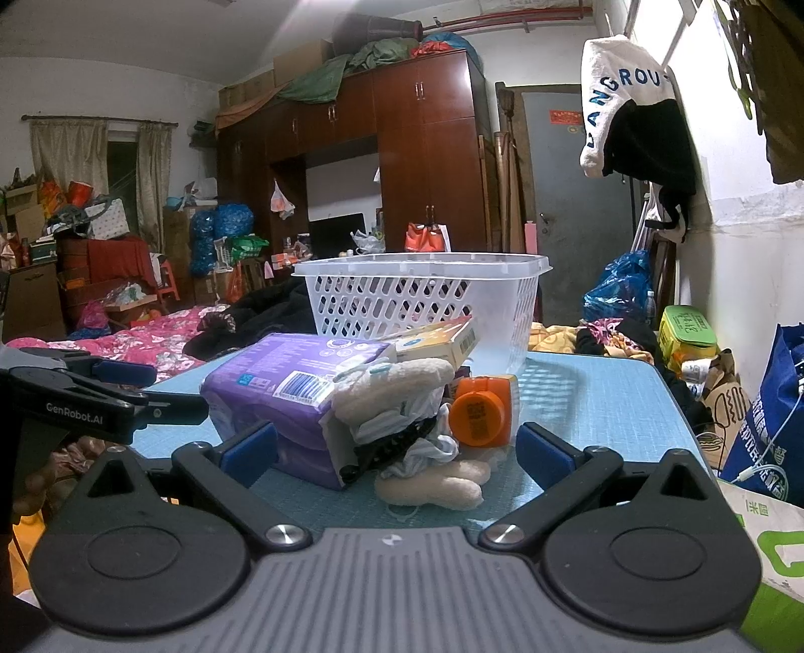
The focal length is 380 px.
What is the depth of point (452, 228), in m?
2.54
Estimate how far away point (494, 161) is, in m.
2.57
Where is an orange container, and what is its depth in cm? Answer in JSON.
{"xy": [484, 411], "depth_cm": 20.4}
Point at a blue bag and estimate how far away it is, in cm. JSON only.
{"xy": [621, 291], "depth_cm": 142.4}
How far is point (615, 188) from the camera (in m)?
2.26
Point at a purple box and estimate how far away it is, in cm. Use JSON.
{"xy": [280, 379], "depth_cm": 21.0}
